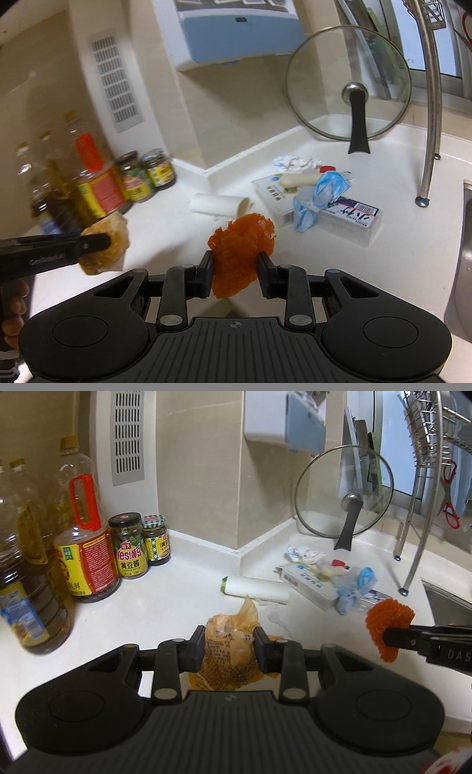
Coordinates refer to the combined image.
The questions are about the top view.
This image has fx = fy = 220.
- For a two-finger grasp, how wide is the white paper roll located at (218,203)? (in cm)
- Around 3.8 centimeters, I'd say.
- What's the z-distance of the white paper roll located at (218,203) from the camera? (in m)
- About 0.382 meters.
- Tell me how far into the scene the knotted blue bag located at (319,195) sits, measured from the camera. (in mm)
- It's about 275 millimeters away.
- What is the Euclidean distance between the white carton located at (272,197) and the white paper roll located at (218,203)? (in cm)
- My estimate is 9.4 centimeters.
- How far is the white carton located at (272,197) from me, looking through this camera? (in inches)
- Somewhere near 14.1 inches.
